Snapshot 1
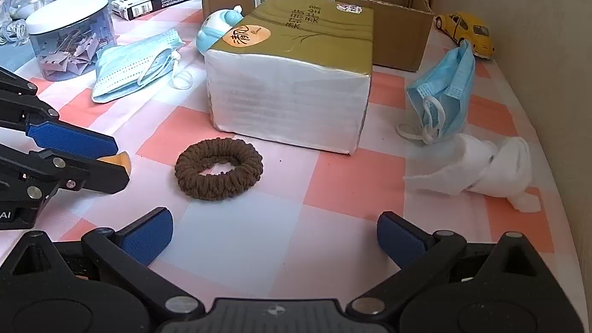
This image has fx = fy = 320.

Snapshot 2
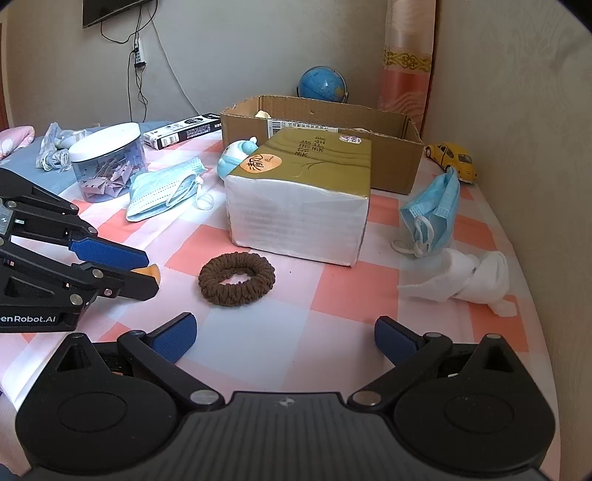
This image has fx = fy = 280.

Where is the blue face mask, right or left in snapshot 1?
Right.

